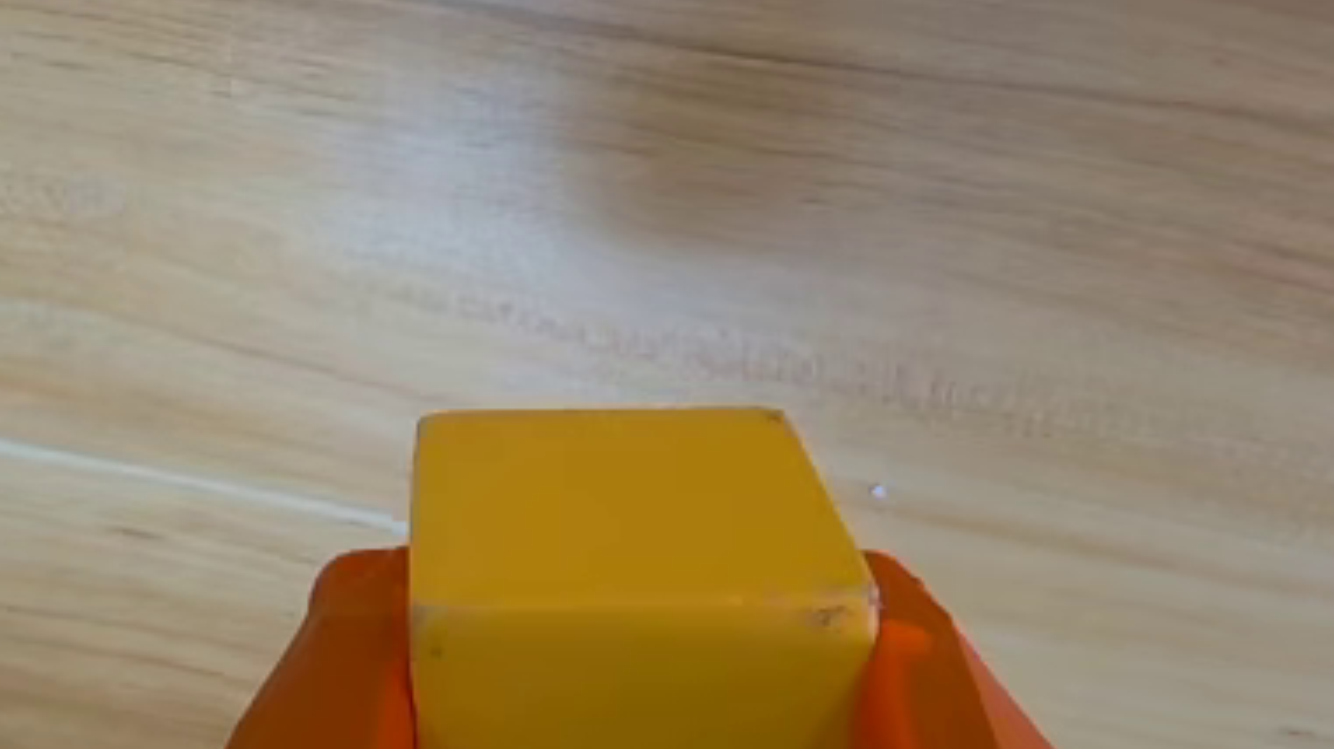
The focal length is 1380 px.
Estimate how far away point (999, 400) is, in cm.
24.4
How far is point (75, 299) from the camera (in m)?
0.252
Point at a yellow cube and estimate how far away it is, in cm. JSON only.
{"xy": [642, 582], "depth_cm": 12.0}
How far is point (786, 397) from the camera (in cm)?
24.8
